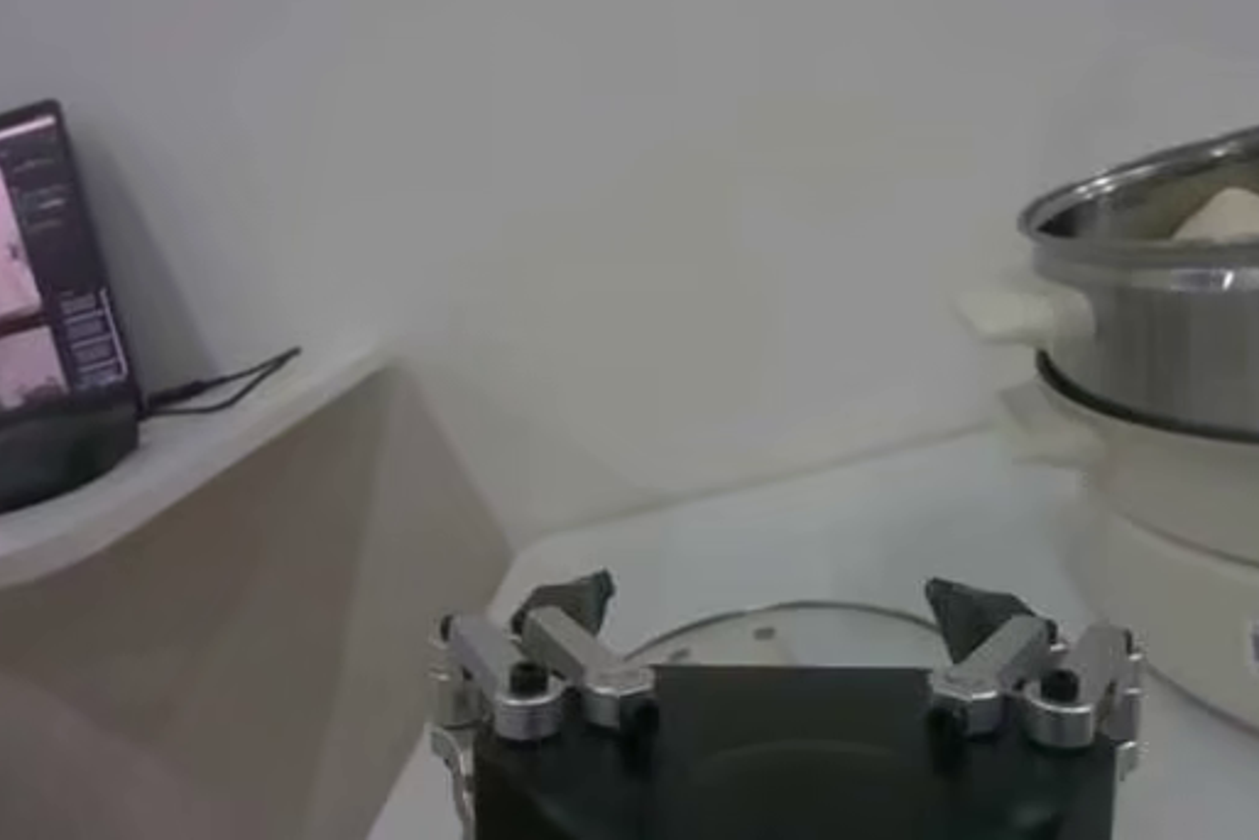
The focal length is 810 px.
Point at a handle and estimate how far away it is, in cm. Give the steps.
Position in the image: (1049, 437)
Opposite edges: (1021, 461), (1063, 412)
Size in the image = √((1063 - 1021)² + (461 - 412)²) = 65 px
Actual size ≈ 2.9 cm
Depth = focal length · actual size / size in the image = 810 · 2.9 / 65 = 36.1 cm
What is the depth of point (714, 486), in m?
0.714
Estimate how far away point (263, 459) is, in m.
0.724
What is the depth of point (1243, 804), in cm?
31.5
